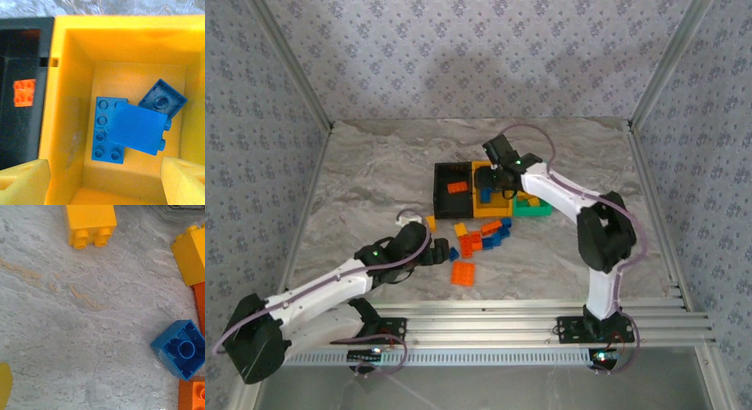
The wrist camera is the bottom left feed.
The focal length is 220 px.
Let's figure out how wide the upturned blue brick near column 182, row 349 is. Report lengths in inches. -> ~1.4 inches.
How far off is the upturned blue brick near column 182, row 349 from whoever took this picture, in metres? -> ~0.164 metres.
